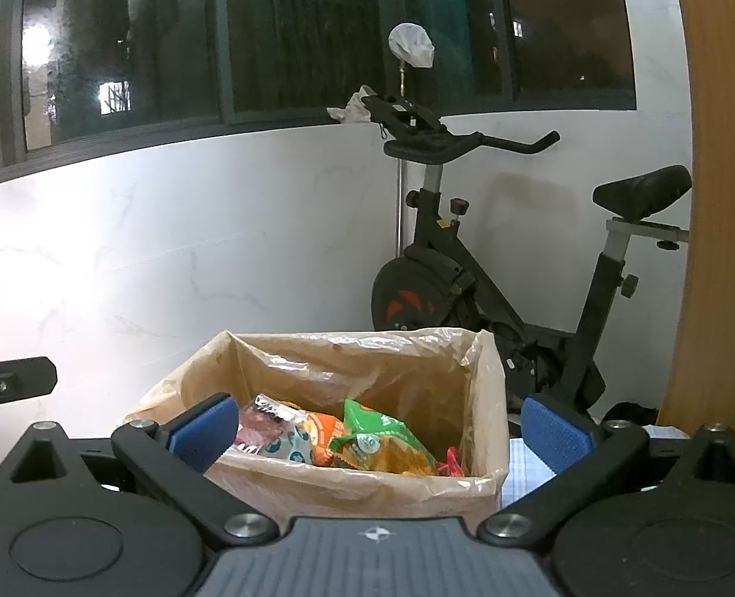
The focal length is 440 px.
**Question:** How far away does point <553, 392> sit from the point where this was shot? In inches, please.
**Answer:** I'd estimate 45.0 inches.

**Question:** Tell which is farther away: point <192, 205> or point <375, 288>.
**Answer:** Point <375, 288> lies farther out.

**Question:** What's the straight distance from point <476, 178> over to point <192, 205>? In inches, please.
**Answer:** They're about 37.2 inches apart.

**Question:** For this photo, is point <86, 208> or point <476, 178> closer to the camera?
**Answer:** Point <86, 208> is the nearer one.

**Question:** Is the gap between the camera and point <50, 227> smaller than 90 inches? (yes/no)
**Answer:** Yes

**Question:** How far is point <86, 208> located from point <553, 392>? In inches, please.
**Answer:** Somewhere around 55.0 inches.

